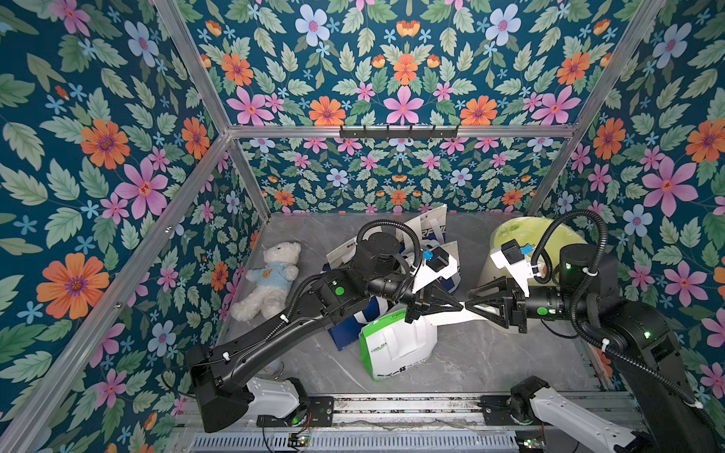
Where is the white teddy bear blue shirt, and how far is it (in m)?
(266, 295), 0.915 m
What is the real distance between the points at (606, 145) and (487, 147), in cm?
35.0
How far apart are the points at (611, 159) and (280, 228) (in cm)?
119.4
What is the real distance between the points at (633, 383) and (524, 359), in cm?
48.8
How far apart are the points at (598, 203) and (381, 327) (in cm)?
79.6
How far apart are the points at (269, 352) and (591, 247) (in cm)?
51.6
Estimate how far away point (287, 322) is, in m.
0.43
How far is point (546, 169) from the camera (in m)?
1.09
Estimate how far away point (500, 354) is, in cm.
85.8
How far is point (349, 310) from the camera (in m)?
0.47
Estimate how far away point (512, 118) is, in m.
0.93
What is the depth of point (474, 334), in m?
0.90
